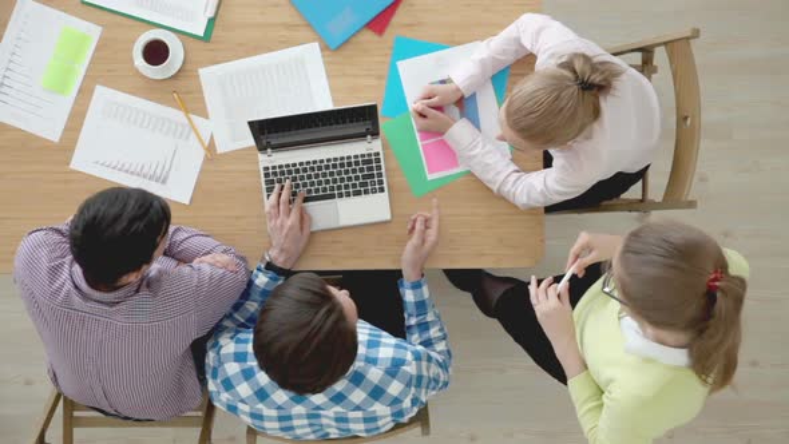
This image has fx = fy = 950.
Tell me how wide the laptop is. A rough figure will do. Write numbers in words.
Twenty-seven centimetres.

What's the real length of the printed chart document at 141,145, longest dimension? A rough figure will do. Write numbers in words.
Twenty-nine centimetres.

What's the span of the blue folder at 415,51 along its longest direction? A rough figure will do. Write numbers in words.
Twenty-eight centimetres.

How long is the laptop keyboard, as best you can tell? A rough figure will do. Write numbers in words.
Twenty-seven centimetres.

